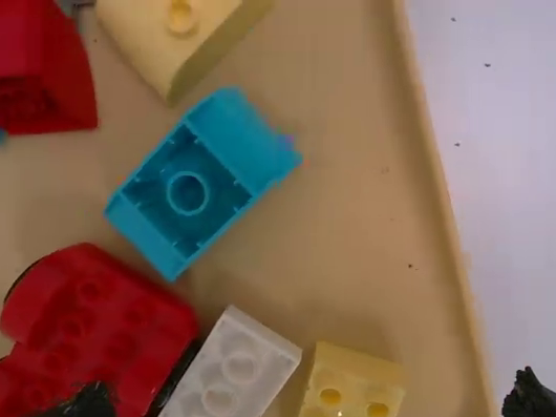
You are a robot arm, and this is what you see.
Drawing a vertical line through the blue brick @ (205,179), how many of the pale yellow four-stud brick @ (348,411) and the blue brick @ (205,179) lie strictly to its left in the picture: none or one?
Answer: None
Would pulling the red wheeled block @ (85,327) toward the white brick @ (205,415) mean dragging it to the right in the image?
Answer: Yes
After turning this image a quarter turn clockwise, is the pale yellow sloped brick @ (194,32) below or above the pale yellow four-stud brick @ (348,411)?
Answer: Above
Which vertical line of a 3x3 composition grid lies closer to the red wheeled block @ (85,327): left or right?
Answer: Left
